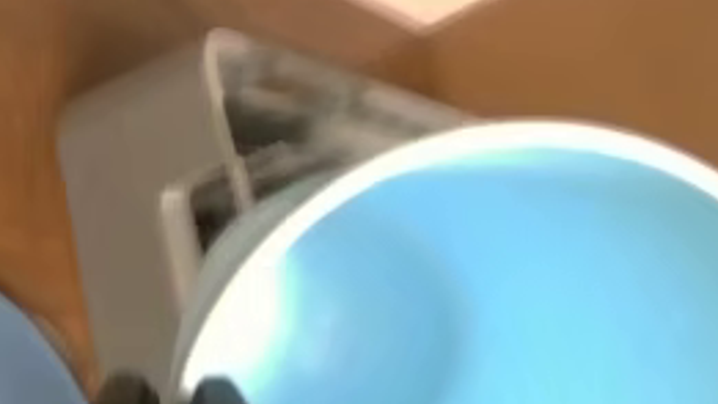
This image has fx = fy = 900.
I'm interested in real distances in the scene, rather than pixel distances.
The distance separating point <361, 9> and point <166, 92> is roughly 0.502 metres.
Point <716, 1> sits 0.882 metres from the camera.
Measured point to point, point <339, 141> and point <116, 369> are 0.249 metres apart.
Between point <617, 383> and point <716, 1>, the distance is 0.818 metres.
